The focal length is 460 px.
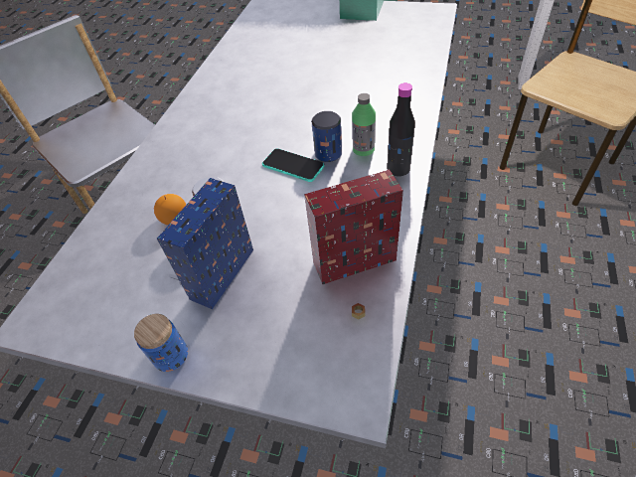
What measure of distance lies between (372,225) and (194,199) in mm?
333

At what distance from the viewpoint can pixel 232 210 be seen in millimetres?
886

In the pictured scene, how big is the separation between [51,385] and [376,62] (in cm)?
168.1

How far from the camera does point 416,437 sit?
155.1 centimetres

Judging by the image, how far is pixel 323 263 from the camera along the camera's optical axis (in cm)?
89.8

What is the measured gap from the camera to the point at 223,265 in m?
0.919

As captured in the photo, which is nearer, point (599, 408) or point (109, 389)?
point (599, 408)

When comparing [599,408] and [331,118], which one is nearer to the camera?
[331,118]

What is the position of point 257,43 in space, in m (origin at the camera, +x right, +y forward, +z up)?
(-0.211, 1.618, 0.686)

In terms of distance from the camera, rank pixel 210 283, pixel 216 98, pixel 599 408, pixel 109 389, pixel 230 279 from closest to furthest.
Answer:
pixel 210 283
pixel 230 279
pixel 216 98
pixel 599 408
pixel 109 389

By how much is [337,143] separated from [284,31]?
738 mm

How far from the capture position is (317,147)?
3.820 ft

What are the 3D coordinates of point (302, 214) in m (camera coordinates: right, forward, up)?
(-0.036, 1.082, 0.057)

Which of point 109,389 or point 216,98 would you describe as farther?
point 109,389

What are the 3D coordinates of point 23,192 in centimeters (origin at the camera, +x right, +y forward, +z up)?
(-159.5, 249.2, 25.0)

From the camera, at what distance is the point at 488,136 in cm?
250.8

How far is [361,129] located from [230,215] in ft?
1.420

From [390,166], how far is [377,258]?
291mm

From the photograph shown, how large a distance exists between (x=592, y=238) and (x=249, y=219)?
1662mm

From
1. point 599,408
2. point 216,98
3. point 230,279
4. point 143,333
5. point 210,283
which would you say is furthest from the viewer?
point 599,408

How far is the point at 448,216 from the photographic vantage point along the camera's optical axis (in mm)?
2166

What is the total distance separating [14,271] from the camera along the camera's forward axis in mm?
2140

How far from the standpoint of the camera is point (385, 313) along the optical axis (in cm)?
89.8
